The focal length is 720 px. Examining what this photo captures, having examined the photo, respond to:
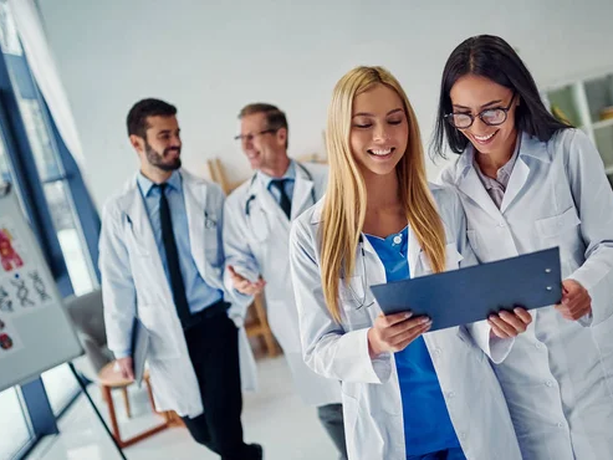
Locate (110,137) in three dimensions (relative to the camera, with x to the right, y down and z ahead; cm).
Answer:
(-120, -57, 444)

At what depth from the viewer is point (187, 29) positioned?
178 inches

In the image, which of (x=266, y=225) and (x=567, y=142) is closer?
(x=567, y=142)

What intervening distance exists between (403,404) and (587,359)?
1.37 feet

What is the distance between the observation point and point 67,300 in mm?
4159

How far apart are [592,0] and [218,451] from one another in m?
3.74

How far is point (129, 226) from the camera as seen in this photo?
112 inches

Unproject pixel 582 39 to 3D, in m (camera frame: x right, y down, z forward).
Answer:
(1.82, -1.26, 4.70)

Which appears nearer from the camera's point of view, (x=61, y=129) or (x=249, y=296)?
(x=249, y=296)

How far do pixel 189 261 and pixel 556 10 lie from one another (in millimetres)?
3105

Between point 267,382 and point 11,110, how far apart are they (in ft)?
7.03

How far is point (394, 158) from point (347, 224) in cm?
17

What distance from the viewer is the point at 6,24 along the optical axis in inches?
181

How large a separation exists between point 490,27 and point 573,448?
3339 mm

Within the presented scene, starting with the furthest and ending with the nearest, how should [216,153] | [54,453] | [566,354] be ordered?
1. [216,153]
2. [54,453]
3. [566,354]

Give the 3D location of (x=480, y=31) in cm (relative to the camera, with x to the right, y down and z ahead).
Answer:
(106, -120, 433)

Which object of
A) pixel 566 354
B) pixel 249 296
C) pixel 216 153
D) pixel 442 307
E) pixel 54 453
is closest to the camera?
pixel 442 307

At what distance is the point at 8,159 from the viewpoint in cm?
422

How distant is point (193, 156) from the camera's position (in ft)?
15.4

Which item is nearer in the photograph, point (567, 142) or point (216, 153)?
point (567, 142)

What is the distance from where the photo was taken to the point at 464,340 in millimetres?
1533

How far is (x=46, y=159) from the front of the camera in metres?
4.85

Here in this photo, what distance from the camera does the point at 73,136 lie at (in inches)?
176
